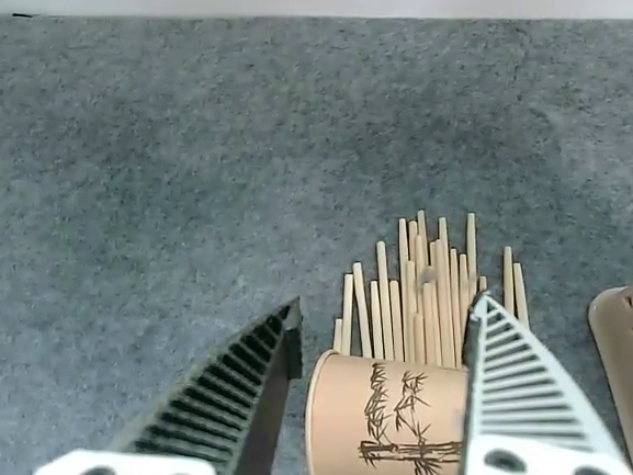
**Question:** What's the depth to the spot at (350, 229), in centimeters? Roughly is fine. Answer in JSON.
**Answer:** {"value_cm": 35}

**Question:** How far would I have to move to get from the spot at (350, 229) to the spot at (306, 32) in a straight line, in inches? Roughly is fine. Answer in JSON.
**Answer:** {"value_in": 7}

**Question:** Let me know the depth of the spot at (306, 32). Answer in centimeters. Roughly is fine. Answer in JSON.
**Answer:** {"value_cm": 40}

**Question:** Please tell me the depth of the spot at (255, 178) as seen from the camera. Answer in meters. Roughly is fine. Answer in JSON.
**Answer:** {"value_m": 0.36}

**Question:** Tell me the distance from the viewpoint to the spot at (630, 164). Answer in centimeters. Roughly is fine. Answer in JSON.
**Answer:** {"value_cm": 35}

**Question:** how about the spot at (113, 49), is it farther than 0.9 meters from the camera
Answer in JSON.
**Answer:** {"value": false}

